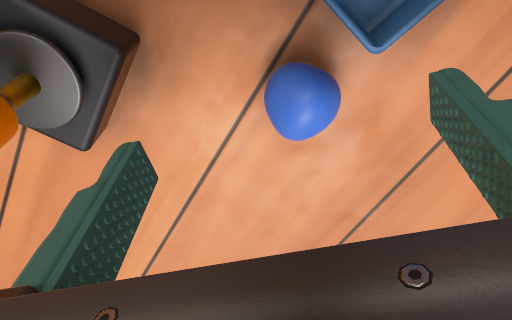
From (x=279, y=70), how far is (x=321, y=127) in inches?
1.25

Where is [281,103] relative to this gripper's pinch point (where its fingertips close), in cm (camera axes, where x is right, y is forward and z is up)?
(0.2, 1.8, 1.3)

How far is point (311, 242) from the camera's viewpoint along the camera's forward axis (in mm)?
256

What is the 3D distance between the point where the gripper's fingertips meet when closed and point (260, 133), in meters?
0.061

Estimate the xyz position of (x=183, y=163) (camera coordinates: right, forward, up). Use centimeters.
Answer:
(-4.2, 22.5, -0.2)

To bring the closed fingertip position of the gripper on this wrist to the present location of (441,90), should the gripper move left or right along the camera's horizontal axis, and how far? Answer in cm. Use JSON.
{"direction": "right", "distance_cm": 5.0}

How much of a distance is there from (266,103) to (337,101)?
3.2cm

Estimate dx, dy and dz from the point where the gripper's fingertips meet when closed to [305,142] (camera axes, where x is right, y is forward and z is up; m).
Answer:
(0.018, 0.062, -0.002)

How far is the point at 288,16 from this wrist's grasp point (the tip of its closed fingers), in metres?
0.060

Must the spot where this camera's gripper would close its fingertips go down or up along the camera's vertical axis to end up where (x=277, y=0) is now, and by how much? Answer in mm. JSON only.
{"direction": "up", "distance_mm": 60}

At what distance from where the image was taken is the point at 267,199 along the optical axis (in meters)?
0.237

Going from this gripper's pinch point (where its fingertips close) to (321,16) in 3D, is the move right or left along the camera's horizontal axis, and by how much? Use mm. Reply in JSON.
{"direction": "right", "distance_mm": 20}

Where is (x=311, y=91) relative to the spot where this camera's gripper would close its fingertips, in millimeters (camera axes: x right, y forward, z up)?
(14, 12, 17)

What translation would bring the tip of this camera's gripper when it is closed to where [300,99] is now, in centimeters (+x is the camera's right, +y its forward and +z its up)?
(0.9, 1.2, 1.4)

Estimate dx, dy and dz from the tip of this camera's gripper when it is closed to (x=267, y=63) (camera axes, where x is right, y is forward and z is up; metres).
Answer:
(-0.004, 0.038, 0.036)

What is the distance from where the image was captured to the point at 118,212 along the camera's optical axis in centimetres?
13.2

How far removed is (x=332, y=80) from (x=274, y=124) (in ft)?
0.106

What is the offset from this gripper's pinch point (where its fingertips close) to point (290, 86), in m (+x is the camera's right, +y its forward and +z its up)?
(0.005, 0.015, 0.020)

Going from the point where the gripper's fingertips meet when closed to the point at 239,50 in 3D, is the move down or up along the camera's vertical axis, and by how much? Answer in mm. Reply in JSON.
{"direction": "up", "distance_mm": 41}

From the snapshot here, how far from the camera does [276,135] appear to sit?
0.697 feet
